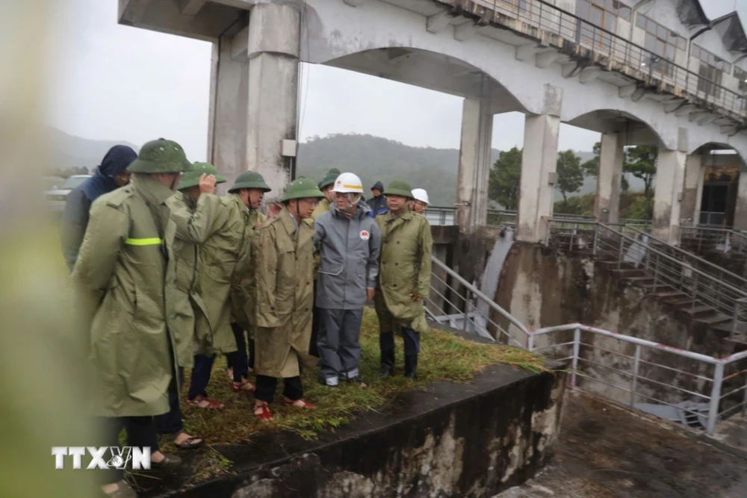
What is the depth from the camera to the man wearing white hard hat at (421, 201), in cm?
513.3
